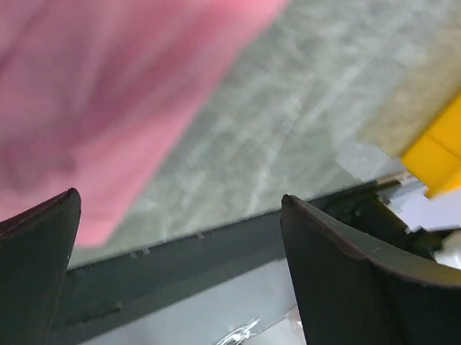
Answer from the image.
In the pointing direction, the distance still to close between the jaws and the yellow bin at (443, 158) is 7.6 inches.
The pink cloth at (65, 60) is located 2.8 inches from the end effector's fingertips.
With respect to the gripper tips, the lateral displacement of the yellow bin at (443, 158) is 12.2 inches to the right.
